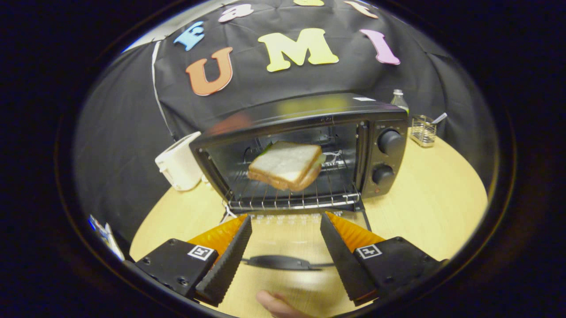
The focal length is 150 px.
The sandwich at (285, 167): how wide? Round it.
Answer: About 11 cm across.
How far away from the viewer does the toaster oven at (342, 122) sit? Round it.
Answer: Close to 15 cm.
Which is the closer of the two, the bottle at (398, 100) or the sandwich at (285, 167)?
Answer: The sandwich is nearer the lens.
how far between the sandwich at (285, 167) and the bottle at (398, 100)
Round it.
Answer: approx 37 cm
